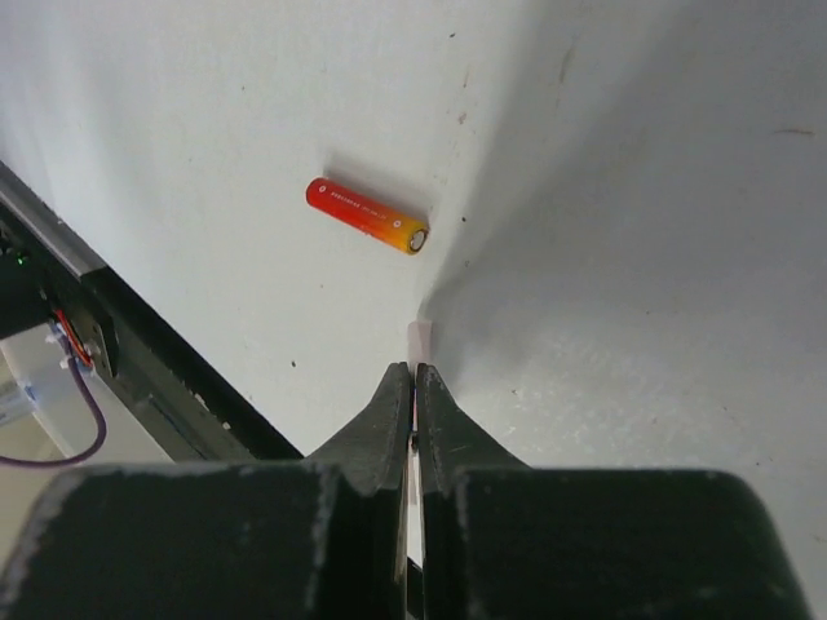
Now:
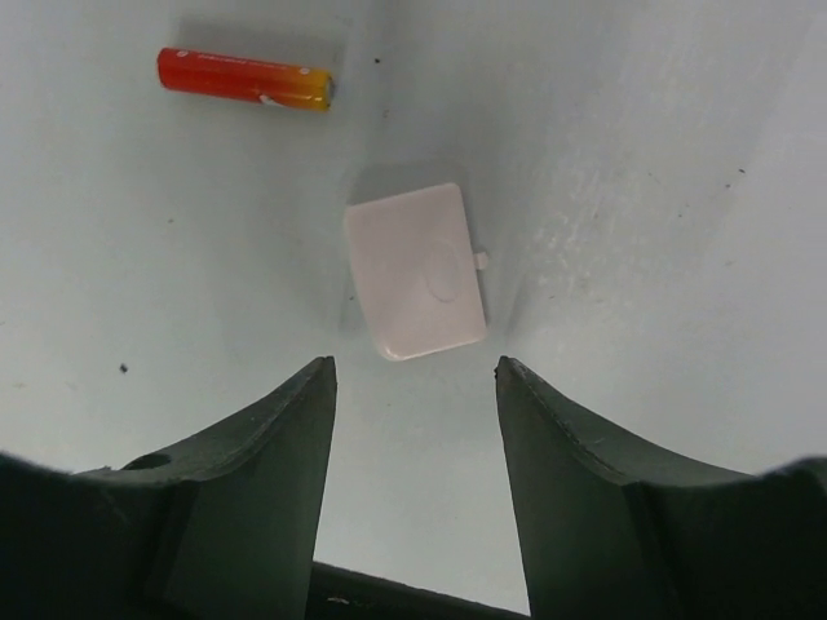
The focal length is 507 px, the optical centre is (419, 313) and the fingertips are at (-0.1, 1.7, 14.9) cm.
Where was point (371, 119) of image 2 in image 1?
[452, 264]
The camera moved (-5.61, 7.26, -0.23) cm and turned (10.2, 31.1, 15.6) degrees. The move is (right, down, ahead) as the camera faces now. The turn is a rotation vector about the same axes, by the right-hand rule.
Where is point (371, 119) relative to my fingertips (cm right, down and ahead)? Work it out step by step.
In image 1: (452, 264)
Lens distortion: small
Corrected for the turn = (452, 264) rotated by (-10.2, -31.1, -15.6) degrees = (156, 389)
Shift in y = 389 - 119 = 270 px
Pixels from centre = 389 - 313 = 76 px
Depth = (focal length * move down - pixels from centre * move ahead) / shift = (507 * 7.26 - 76 * (-0.23)) / 270 = (3680.82 - (-17.48)) / 270 = 3698.3 / 270 = 13.7 cm
Right of the camera = (x - centre x) * depth / focal length = (371 - 419) * 13.7 / 507 = -1.3 cm
Down from the camera = (y - centre y) * depth / focal length = (119 - 313) * 13.7 / 507 = -5.2 cm
From the fingertips = (right, down, depth) - fingertips = (-1.3, -5.2, 13.7) - (-0.1, 1.7, 14.9) = (-1.2, -6.9, -1.2) cm
If I closed now, would that point be between the fingertips? no
